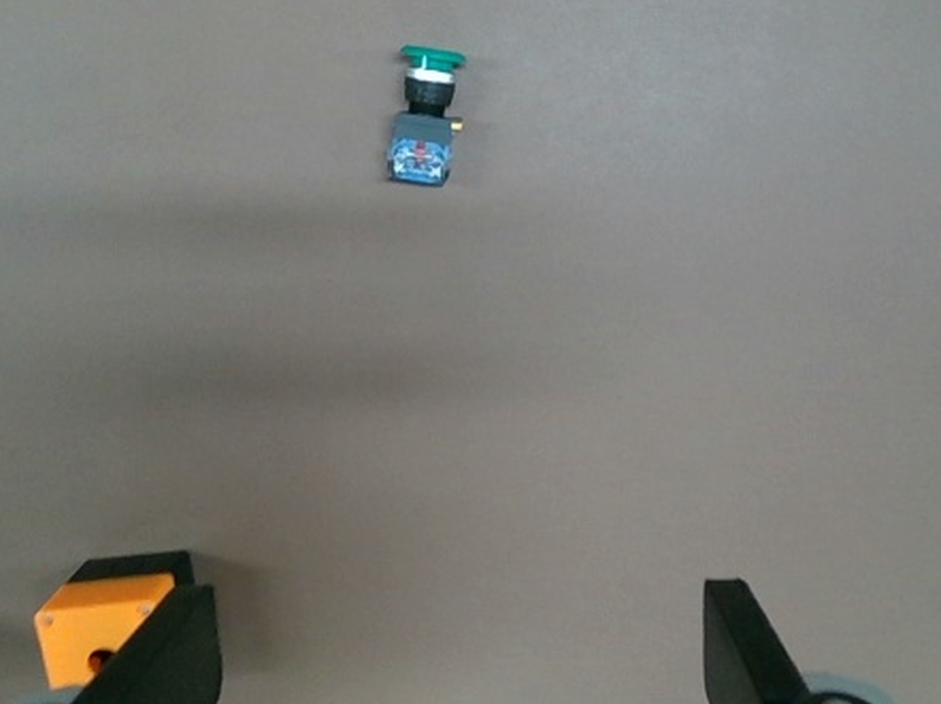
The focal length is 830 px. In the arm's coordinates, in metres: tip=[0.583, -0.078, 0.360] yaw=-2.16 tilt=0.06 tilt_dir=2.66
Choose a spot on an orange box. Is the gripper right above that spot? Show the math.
Orange box: at (98, 624)
Spot straight below the gripper: (489, 291)
Error right in the picture ≈ -0.236 m
Error up in the picture ≈ -0.188 m
Picture right, in the arm's axes = (cos(yaw), sin(yaw)) = (cos(-2.16), sin(-2.16)) = (-0.556, -0.831)
Picture up, in the arm's axes = (-sin(yaw), cos(yaw)) = (0.831, -0.556)
Move = error right × picture right + error up × picture up = -0.236 × (-0.556, -0.831) + (-0.188) × (0.831, -0.556) = (-0.025, 0.301) m
Goal = tip + move = (0.583, -0.078) + (-0.025, 0.301) = (0.558, 0.223) m
Distance to move = √((-0.025)² + 0.301²) = 0.302 m
Lined up (within 0.02 m)? 0.302 ≥ 0.02, so no
